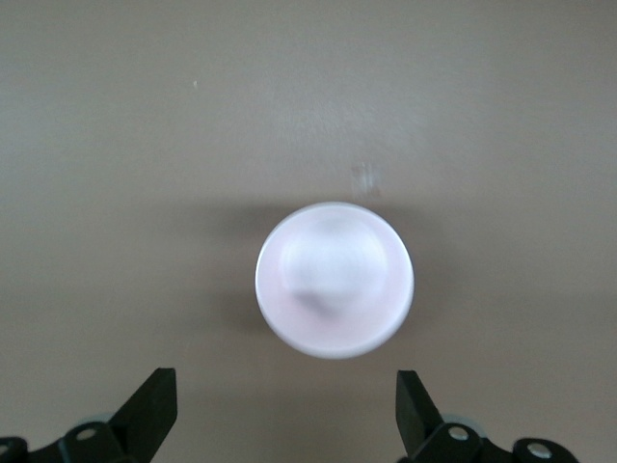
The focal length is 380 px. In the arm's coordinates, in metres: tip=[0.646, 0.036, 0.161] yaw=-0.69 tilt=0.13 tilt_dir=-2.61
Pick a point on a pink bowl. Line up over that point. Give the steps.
Pink bowl: pixel (334, 280)
Going straight down, the gripper lands at: (308, 267)
Offset right in the image ≈ 0.022 m
Offset up in the image ≈ -0.012 m
Image right, in the arm's axes = (cos(yaw), sin(yaw)) = (cos(-0.69), sin(-0.69)) = (0.771, -0.637)
Image up, in the arm's axes = (-sin(yaw), cos(yaw)) = (0.637, 0.771)
Move = offset right × image right + offset up × image up = 0.022 × (0.771, -0.637) + (-0.012) × (0.637, 0.771) = (0.009, -0.023) m
New position = tip + move = (0.646, 0.036) + (0.009, -0.023) = (0.655, 0.013) m
Length of the move = √(0.009² + (-0.023)²) = 0.025 m
Lined up before moving (within 0.02 m)? 0.025 ≥ 0.02, so no
